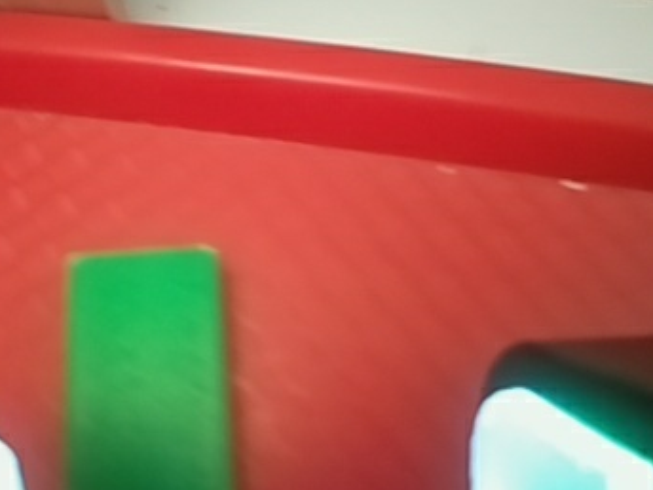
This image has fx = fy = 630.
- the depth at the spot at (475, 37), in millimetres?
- 165 mm.
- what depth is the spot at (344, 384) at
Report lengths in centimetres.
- 12.7 cm.
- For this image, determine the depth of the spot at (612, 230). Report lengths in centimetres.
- 14.2 cm.
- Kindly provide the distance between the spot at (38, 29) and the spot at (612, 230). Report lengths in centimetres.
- 13.4 cm.
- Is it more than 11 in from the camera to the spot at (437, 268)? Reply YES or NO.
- NO.
